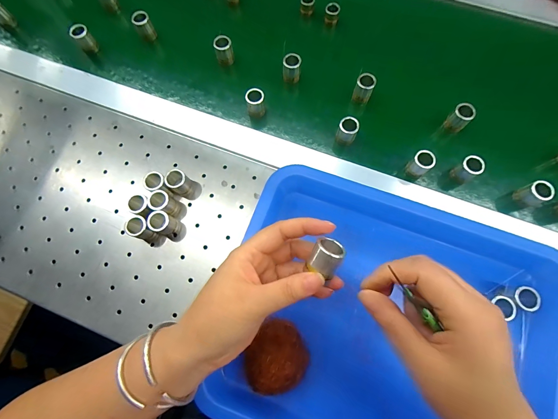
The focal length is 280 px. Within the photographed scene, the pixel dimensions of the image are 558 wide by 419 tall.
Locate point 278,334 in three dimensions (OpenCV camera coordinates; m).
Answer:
(0.000, 0.123, 0.278)

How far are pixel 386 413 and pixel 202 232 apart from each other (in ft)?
0.863

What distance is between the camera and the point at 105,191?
0.344 m

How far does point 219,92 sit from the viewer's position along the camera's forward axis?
38.3 centimetres

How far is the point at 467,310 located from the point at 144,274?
0.995 ft

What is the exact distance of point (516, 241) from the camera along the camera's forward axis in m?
0.299

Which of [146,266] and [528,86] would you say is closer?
[146,266]

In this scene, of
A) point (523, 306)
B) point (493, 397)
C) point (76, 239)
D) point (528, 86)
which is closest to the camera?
point (493, 397)

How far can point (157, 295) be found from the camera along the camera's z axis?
0.313 meters

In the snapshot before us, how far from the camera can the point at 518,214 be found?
0.336m

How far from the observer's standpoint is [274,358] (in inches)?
10.58

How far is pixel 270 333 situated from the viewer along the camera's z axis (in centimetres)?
27.8

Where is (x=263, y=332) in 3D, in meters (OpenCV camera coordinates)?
(-0.016, 0.121, 0.280)

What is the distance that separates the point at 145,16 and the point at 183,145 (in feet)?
0.649

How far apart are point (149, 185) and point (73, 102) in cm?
17.6

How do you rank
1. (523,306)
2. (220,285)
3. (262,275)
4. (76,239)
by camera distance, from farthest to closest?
(76,239), (523,306), (262,275), (220,285)

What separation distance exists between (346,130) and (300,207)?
10.7 cm

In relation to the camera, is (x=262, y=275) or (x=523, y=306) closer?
(x=262, y=275)

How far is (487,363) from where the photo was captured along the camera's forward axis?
0.149m

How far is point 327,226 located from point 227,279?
84mm

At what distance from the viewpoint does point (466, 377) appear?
15.2cm

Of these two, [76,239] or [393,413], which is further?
[76,239]

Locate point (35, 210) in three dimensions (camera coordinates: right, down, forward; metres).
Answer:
(-0.291, 0.001, 0.338)
